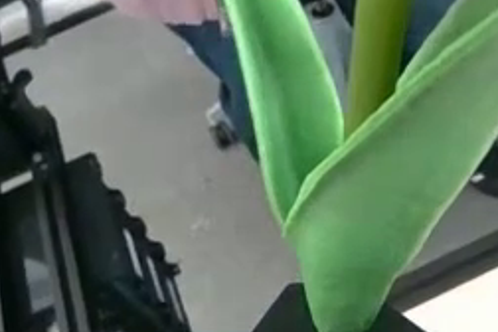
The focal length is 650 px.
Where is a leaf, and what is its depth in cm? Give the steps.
Location: (291, 93)
Opposite edges: (237, 53), (312, 35)
Apparent size = sqrt((312 - 237)^2 + (53 - 35)^2) = 77 px
True size: about 1.1 cm
Depth = focal length * true size / apparent size = 650 * 1.1 / 77 = 9.3 cm
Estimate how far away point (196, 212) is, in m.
1.614
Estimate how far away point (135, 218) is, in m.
0.564
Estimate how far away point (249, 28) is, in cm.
9.3
